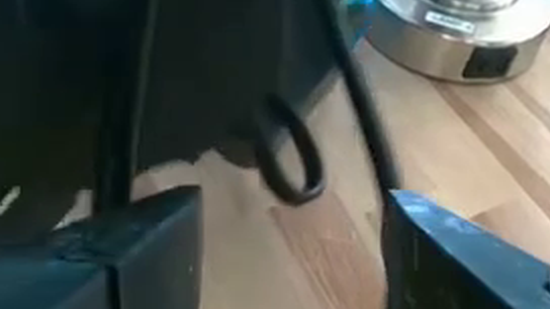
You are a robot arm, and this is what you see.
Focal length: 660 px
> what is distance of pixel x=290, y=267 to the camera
I'd estimate 310 mm.
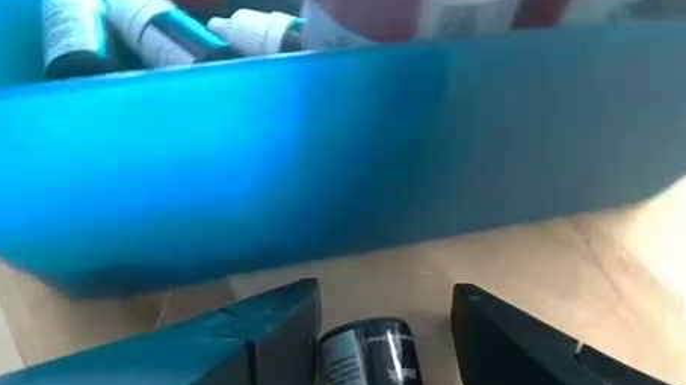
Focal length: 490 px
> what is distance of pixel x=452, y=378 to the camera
I'd estimate 108 mm.
